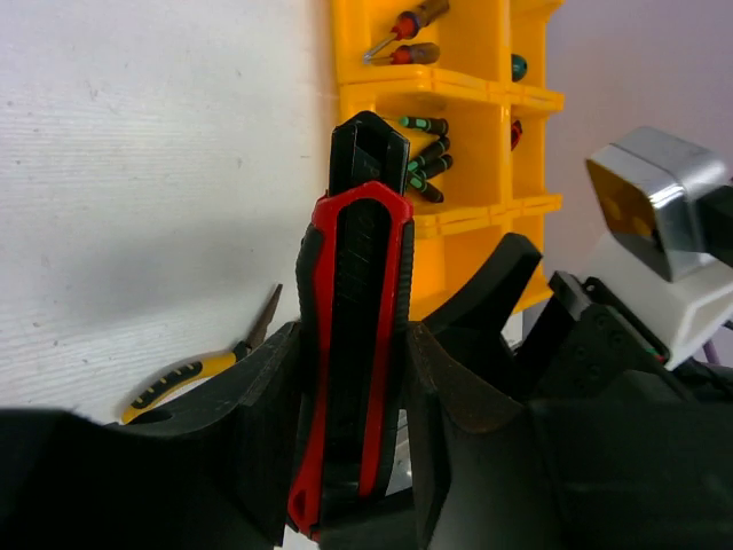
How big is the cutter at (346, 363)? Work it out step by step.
Actual size ≈ 13.2 cm
Edges: (334, 513), (367, 111)
Size in pixels = √((367 - 334)² + (513 - 111)²) = 403 px
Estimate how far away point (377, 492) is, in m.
0.15
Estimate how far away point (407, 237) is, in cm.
12.7
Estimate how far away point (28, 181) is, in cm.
24.7
